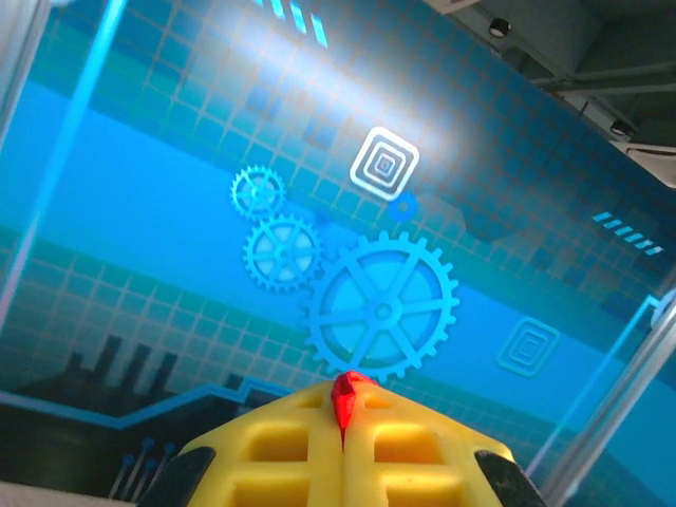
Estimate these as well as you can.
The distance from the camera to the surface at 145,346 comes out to 63 cm.
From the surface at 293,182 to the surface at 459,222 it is 29 cm.
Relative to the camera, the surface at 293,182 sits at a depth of 61 cm.
